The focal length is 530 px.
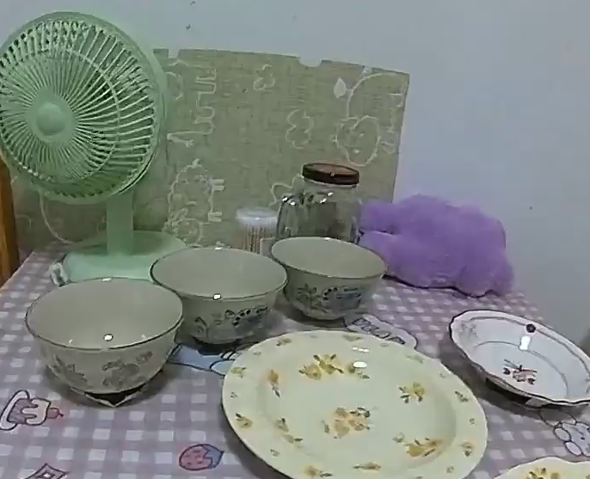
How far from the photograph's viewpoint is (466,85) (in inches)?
28.67

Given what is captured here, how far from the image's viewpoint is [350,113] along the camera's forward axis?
73.0cm

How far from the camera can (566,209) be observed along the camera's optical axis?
31.48 inches

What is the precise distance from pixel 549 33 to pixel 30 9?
0.738 meters

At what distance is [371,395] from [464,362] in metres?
0.148

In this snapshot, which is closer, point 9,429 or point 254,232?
point 9,429

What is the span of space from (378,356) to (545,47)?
0.577 metres

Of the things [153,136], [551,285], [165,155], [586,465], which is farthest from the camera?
[551,285]

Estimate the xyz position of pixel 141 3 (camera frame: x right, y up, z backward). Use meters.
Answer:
(-0.188, 0.333, -0.651)

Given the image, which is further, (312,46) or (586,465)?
(312,46)

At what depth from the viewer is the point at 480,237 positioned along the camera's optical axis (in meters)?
0.706

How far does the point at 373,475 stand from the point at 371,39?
58.2 centimetres

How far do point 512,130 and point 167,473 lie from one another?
68.7 centimetres

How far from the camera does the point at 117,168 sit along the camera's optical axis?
1.707 feet

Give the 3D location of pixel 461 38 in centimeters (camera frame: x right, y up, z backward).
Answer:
(24.4, 30.1, -70.5)

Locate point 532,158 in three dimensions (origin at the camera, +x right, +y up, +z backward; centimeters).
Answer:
(37.1, 14.4, -76.9)

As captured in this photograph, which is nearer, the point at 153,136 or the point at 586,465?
the point at 586,465

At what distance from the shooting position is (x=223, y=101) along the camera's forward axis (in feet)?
2.327

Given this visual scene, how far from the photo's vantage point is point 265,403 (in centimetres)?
38.5

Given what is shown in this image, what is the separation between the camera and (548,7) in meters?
0.694

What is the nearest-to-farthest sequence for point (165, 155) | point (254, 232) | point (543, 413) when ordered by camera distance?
point (543, 413)
point (254, 232)
point (165, 155)

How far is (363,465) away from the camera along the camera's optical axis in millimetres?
348

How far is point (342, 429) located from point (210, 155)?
459mm
